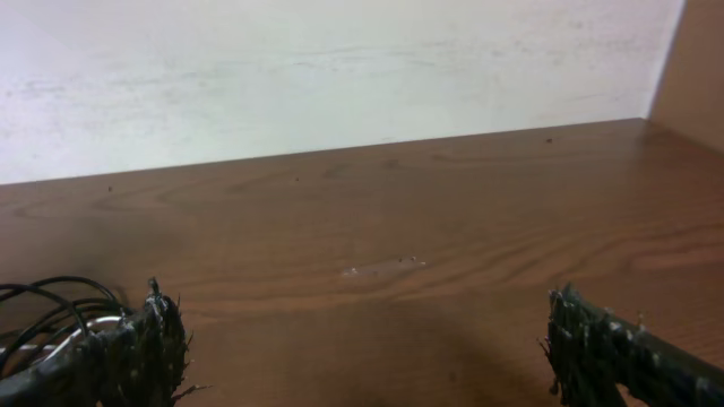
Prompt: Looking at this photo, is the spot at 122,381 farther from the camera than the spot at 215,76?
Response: no

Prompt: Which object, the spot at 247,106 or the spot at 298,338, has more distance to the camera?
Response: the spot at 247,106

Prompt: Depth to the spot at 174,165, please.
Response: around 0.595 m

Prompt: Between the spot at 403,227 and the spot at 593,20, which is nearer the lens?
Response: the spot at 403,227

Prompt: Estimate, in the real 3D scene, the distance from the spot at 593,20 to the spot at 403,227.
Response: around 0.438 m

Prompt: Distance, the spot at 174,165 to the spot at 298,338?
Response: around 0.428 m

